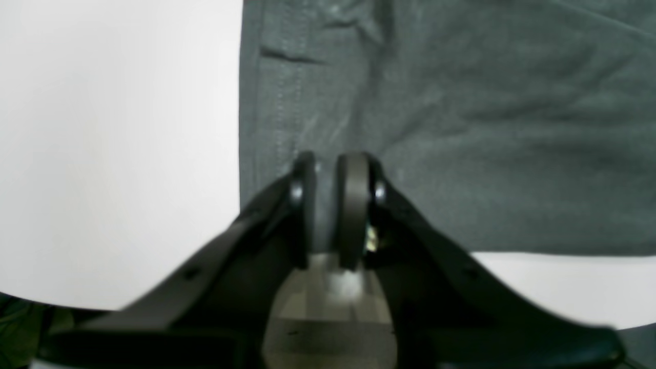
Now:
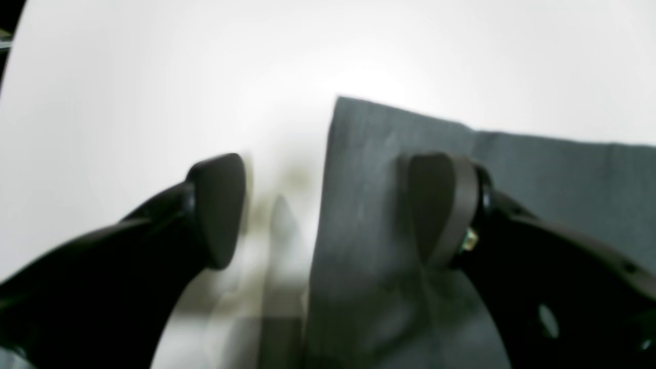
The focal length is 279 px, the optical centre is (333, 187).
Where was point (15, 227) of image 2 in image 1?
out of view
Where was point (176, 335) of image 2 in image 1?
out of view
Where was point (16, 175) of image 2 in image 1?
out of view
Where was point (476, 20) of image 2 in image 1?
out of view
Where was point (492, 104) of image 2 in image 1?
out of view
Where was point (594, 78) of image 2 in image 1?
out of view
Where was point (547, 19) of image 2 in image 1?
out of view
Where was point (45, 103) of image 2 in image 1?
out of view
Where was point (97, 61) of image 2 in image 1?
out of view
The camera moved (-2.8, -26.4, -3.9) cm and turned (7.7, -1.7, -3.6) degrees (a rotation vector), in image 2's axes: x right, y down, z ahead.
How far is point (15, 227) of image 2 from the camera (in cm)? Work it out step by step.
Match in image 1: out of view, so can't triangulate
Depth by eye ≈ 14.8 cm
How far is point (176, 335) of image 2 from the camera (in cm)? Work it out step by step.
Match in image 1: out of view, so can't triangulate
Depth by eye ≈ 13.9 cm
